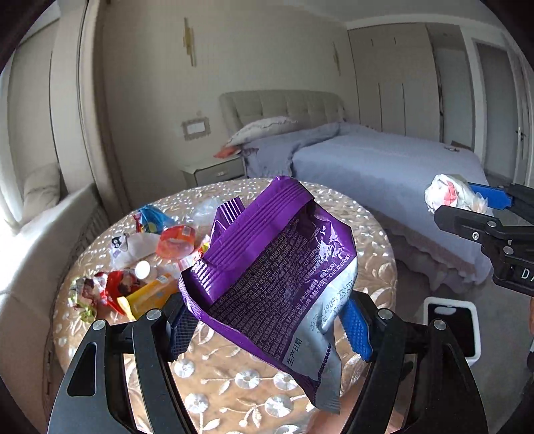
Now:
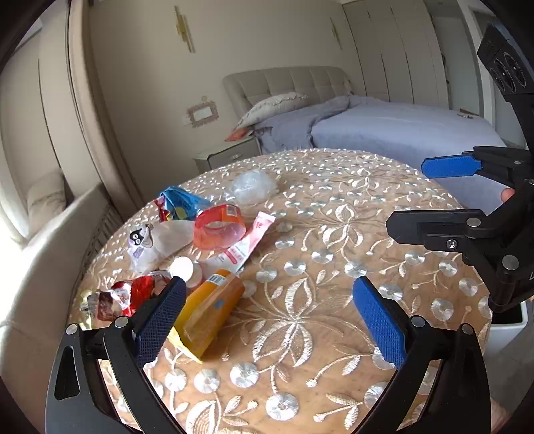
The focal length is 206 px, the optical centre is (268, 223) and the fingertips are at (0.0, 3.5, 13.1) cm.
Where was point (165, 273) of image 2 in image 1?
[132, 270]
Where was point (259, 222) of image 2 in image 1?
[204, 243]
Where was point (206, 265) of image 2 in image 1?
[162, 270]
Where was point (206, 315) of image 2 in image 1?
[150, 300]
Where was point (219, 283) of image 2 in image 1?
[163, 281]
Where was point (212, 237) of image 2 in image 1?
[171, 249]
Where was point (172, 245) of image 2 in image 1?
[142, 252]
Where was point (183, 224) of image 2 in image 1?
[152, 236]
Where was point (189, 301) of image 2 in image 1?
[141, 289]
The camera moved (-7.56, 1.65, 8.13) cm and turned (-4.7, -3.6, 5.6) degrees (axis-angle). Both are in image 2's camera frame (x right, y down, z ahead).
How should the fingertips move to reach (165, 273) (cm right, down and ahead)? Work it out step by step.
Same point in image 1: (132, 270)
Lens distortion: too large to triangulate
Depth ≈ 20.9 cm
Right of the camera ≈ -11.7 cm
Down from the camera ≈ 5.7 cm
From the fingertips = (right, down, depth) - fingertips = (-11.7, 5.7, 20.9) - (0.0, 3.5, 13.1) = (-11.7, 2.2, 7.8) cm
Between the fingers? no
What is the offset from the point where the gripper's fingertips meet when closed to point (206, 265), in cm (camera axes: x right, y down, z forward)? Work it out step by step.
Same point in image 1: (162, 270)
Lens distortion: too large to triangulate
Depth ≈ 25.5 cm
Right of the camera ≈ -8.0 cm
Down from the camera ≈ 5.5 cm
From the fingertips = (right, down, depth) - fingertips = (-8.0, 5.5, 25.5) - (0.0, 3.5, 13.1) = (-8.0, 2.0, 12.4) cm
Between the fingers? no
